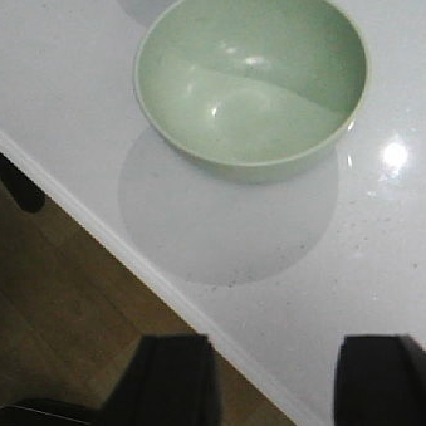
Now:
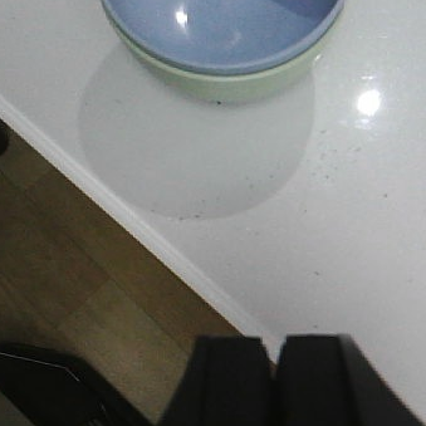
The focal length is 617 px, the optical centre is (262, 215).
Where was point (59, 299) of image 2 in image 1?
[89, 355]
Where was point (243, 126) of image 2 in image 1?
[273, 197]
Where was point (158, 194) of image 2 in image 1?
[192, 264]
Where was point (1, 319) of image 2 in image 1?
[33, 375]
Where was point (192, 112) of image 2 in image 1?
[225, 184]
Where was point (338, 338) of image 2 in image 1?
on the gripper
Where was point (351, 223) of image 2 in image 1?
[380, 293]
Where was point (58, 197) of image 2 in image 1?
[90, 253]
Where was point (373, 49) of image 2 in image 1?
[399, 122]
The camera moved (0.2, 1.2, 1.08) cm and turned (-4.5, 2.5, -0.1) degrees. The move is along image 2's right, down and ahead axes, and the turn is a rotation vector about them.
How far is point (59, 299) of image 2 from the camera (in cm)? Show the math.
In image 1: (89, 355)
Lens distortion: small
With the camera's turn undone = (89, 355) rotated by (4.5, -2.5, 0.1) degrees = (62, 306)
Shift in y = 306 - 299 = 7 px, too small to triangulate
Depth: about 111.4 cm
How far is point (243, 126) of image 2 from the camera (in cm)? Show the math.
In image 1: (273, 197)
Lens distortion: small
With the camera's turn undone = (273, 197) rotated by (4.5, -2.5, 0.1) degrees = (246, 148)
Shift in y = 148 - 126 = 22 px
Pixels from centre = 148 - 215 = -67 px
Depth = (focal length * move down - pixels from centre * move ahead) / shift = (617 * 1.2 - (-67) * 1.08) / 22 = (740.4 - (-72.36)) / 22 = 812.76 / 22 = 36.9 cm
